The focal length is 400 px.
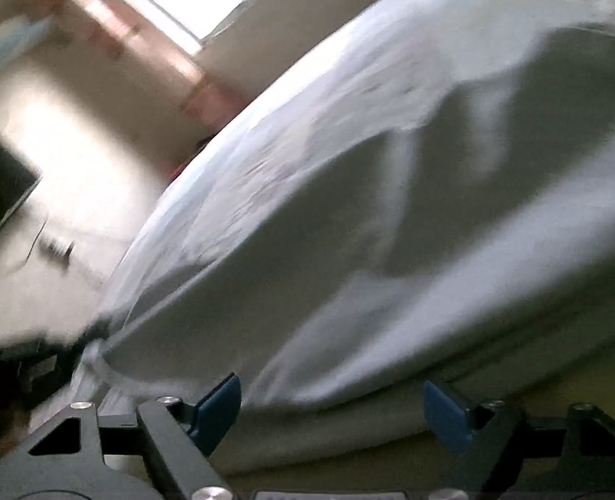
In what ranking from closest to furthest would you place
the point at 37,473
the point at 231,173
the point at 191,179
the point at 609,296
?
1. the point at 37,473
2. the point at 609,296
3. the point at 231,173
4. the point at 191,179

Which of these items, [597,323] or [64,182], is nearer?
[597,323]

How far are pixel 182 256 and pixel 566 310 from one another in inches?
26.57

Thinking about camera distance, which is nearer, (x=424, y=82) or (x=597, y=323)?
(x=597, y=323)

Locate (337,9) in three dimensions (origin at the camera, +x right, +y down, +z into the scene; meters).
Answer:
(0.189, -1.712, 2.514)

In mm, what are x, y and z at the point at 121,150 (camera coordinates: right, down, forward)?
(-1500, -838, 2988)

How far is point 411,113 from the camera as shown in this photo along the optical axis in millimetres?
396

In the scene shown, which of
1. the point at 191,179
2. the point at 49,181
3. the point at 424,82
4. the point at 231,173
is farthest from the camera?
the point at 49,181

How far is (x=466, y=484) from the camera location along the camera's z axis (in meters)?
0.06

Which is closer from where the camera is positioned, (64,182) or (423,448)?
(423,448)

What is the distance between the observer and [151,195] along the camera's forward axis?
299.6 cm

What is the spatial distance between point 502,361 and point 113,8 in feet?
12.21

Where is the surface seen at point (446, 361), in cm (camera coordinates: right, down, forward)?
(5.6, 4.4, 15.3)

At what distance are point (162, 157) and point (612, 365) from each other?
3.57 metres

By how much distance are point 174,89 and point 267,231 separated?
3.25 m

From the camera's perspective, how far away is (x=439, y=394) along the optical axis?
0.12 m

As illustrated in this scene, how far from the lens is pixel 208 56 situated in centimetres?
297.2

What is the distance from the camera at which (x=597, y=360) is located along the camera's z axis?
125 mm

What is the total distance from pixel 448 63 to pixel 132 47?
125.23 inches

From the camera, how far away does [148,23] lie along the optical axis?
280.4 centimetres

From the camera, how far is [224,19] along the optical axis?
275.6cm

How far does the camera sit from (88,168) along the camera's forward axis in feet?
8.69

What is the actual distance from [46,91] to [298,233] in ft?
11.32
